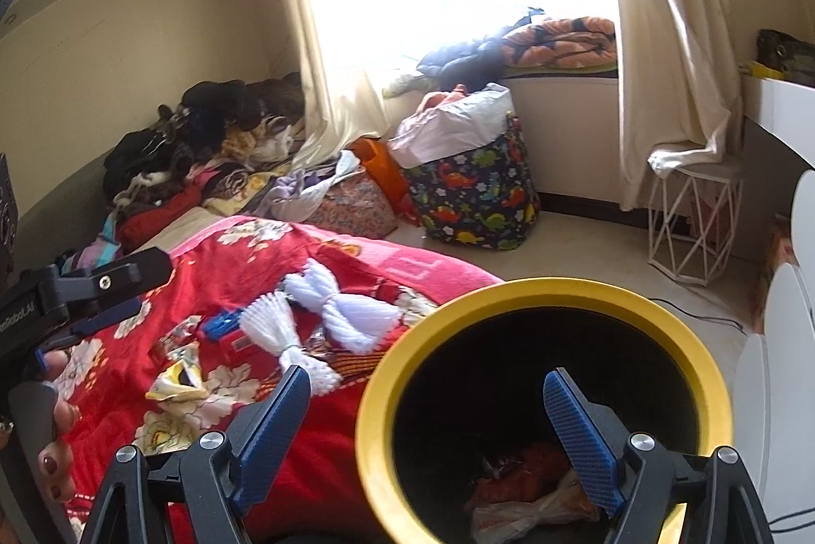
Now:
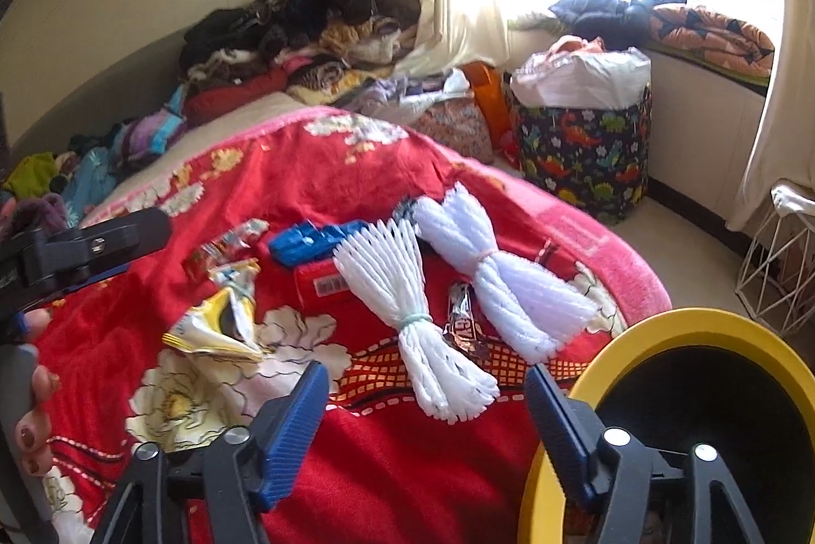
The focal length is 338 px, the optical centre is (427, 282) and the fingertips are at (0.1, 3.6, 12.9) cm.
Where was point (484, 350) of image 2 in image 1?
[333, 357]
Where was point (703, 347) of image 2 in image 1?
[510, 312]
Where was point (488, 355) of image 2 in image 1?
[337, 359]
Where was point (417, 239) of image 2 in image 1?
[288, 300]
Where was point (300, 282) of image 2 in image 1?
[224, 346]
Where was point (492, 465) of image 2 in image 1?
[348, 425]
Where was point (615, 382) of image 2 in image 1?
[422, 355]
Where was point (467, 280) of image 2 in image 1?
[324, 319]
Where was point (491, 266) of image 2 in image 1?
[331, 304]
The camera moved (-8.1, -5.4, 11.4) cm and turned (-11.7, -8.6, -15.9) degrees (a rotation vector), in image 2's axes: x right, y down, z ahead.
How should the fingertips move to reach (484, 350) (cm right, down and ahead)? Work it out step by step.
In image 1: (333, 357)
Lens distortion: too large to triangulate
Estimated depth ≈ 19.5 cm
Right of the camera = (x - centre x) × depth / focal length = (484 - 427) × 19.5 / 338 = 3.3 cm
Down from the camera = (y - centre y) × depth / focal length = (350 - 282) × 19.5 / 338 = 3.9 cm
From the fingertips = (right, down, depth) - fingertips = (3.3, 3.9, 19.5) - (0.1, 3.6, 12.9) = (3.2, 0.3, 6.6) cm
Would the fingertips close on that exact spot? no
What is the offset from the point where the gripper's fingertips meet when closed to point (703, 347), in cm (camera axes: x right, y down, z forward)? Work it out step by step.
In image 1: (510, 312)
Lens distortion: too large to triangulate
Estimated depth ≈ 18.1 cm
Right of the camera ≈ 20.1 cm
Down from the camera ≈ 4.7 cm
From the fingertips = (right, down, depth) - fingertips = (20.1, 4.7, 18.1) - (0.1, 3.6, 12.9) = (20.0, 1.1, 5.2) cm
Would the fingertips close on that exact spot? no
